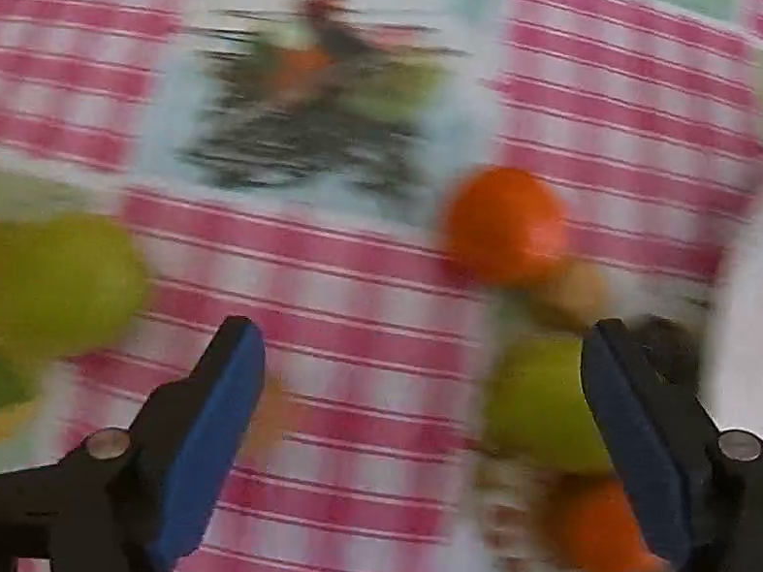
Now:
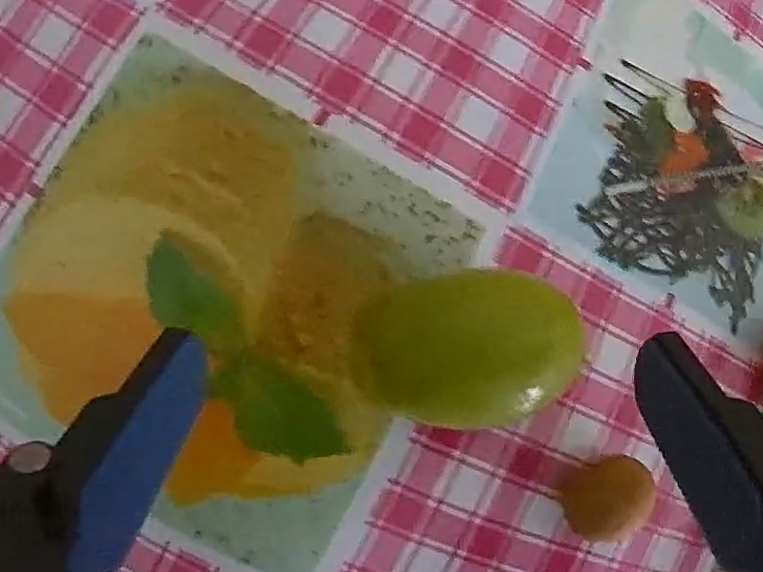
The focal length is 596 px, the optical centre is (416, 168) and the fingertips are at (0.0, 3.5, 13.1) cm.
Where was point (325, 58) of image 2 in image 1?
out of view
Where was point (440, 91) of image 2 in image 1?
[59, 100]
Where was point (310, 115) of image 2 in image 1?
out of view
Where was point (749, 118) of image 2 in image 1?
[387, 8]
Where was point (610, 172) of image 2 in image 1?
[219, 111]
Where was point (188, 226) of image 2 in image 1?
out of view
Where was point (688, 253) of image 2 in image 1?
[318, 157]
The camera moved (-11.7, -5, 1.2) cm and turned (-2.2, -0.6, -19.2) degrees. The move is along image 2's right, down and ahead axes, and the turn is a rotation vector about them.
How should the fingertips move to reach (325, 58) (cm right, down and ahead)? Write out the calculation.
In image 1: out of view, so can't triangulate
Depth: about 16.8 cm
Right of the camera = (x - centre x) * depth / focal length = (325 - 416) * 16.8 / 596 = -2.6 cm
Down from the camera = (y - centre y) * depth / focal length = (58 - 168) * 16.8 / 596 = -3.1 cm
Offset = (right, down, depth) - fingertips = (-2.6, -3.1, 16.8) - (0.0, 3.5, 13.1) = (-2.6, -6.6, 3.7) cm
Between the fingers? no
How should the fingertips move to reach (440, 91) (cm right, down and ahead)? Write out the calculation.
In image 1: (59, 100)
Lens distortion: too large to triangulate
Depth: about 17.5 cm
Right of the camera = (x - centre x) * depth / focal length = (440 - 416) * 17.5 / 596 = 0.7 cm
Down from the camera = (y - centre y) * depth / focal length = (91 - 168) * 17.5 / 596 = -2.3 cm
Offset = (right, down, depth) - fingertips = (0.7, -2.3, 17.5) - (0.0, 3.5, 13.1) = (0.7, -5.8, 4.4) cm
Between the fingers? no
